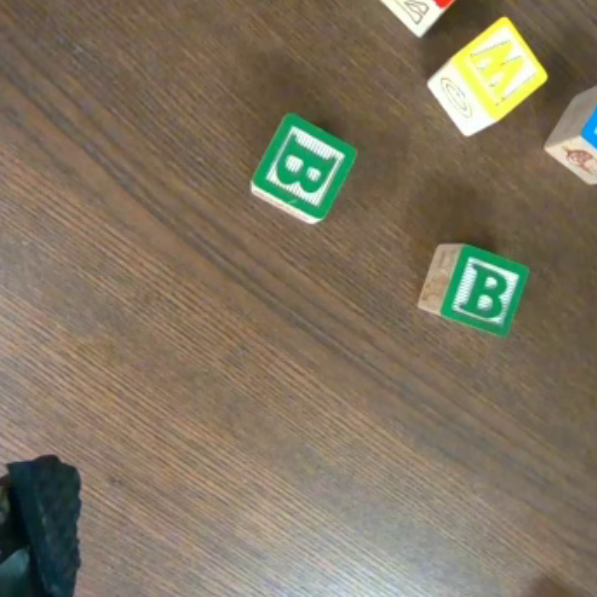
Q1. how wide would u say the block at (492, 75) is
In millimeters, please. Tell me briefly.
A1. The block at (492, 75) is approximately 39 mm in width.

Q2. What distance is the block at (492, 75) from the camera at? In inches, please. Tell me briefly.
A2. The block at (492, 75) lies at roughly 8.5 in from the camera.

